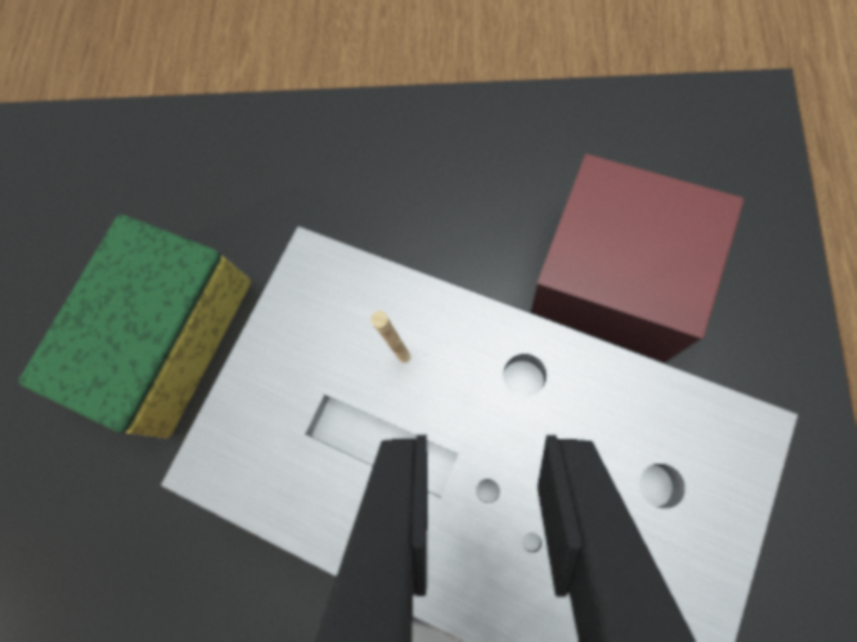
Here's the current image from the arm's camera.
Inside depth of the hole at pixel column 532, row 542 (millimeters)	6
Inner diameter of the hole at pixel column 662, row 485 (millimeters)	14
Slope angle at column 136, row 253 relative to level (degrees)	0
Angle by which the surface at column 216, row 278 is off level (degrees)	89
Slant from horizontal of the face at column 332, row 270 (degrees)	0
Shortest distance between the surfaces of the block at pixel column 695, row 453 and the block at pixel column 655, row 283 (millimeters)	19
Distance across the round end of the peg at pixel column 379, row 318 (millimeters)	5
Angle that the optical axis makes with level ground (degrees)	73
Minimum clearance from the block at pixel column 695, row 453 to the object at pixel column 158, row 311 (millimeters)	44
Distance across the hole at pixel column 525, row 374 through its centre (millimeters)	16
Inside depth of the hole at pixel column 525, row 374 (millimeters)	15
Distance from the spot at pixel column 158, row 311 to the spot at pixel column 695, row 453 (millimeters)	223
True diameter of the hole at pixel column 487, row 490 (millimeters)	8
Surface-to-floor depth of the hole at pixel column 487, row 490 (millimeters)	12
